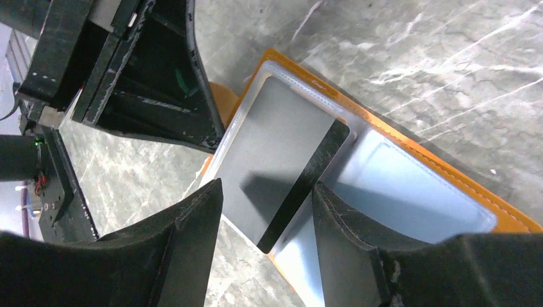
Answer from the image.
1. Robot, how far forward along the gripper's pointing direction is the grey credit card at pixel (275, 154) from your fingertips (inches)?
0.6 inches from the fingertips.
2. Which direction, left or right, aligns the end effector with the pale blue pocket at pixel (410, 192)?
Confirmed: right.
